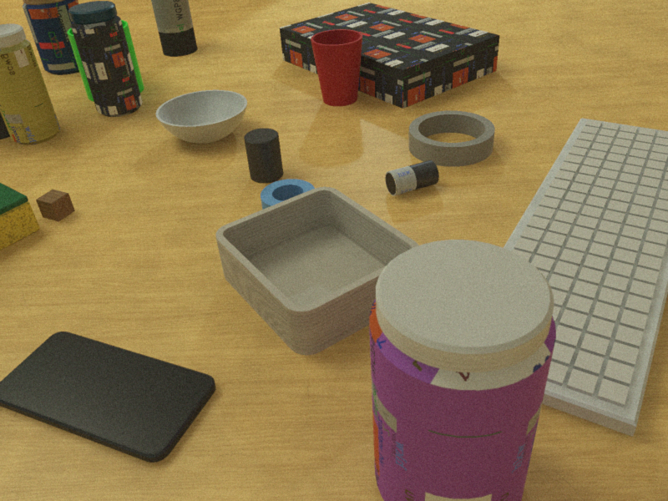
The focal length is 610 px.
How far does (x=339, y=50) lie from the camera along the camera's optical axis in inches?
30.48

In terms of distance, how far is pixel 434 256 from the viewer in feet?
0.986

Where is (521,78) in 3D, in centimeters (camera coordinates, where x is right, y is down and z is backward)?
(26.8, -24.5, -86.8)

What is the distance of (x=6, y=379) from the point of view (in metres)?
0.443

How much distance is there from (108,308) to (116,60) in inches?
16.85

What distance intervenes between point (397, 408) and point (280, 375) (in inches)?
6.70

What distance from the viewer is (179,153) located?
743 millimetres

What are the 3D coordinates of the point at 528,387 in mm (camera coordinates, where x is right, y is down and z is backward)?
(86, 60, -267)

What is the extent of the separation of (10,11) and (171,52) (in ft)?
1.992

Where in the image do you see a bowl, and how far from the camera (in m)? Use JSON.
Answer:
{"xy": [203, 113], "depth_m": 0.806}

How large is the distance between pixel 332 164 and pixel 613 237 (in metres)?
0.311

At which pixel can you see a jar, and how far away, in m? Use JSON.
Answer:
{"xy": [457, 371], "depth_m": 0.259}

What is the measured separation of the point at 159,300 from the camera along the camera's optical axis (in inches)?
20.41

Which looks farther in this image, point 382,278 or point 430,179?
point 430,179

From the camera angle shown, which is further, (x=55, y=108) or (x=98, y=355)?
(x=55, y=108)

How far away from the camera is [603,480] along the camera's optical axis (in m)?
0.358

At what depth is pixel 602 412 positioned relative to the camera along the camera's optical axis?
0.382 metres

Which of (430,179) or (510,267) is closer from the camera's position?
(510,267)

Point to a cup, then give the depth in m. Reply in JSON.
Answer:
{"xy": [338, 65], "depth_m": 0.788}

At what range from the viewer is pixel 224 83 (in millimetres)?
928
